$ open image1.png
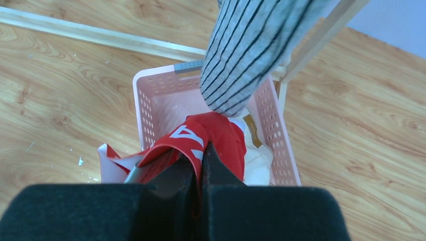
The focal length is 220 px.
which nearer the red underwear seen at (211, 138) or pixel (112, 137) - the red underwear seen at (211, 138)
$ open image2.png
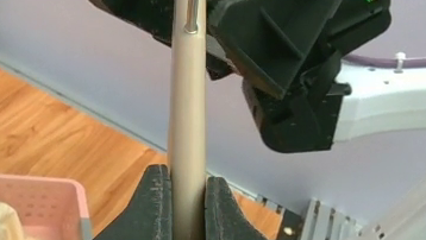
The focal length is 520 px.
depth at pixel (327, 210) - 94 centimetres
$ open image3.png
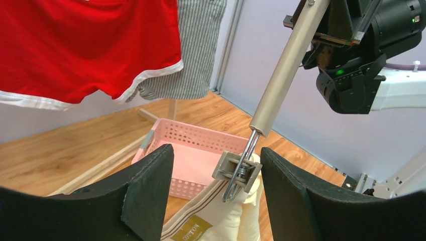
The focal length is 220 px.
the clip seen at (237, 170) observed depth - 15 centimetres
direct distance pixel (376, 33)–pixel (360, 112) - 11 centimetres
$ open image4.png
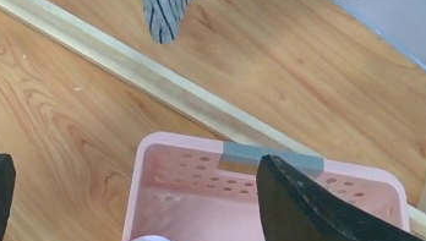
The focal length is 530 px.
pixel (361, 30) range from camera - 61 centimetres
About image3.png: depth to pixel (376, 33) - 26 centimetres
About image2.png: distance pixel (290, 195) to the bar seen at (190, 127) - 84 centimetres
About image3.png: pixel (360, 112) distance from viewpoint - 32 centimetres
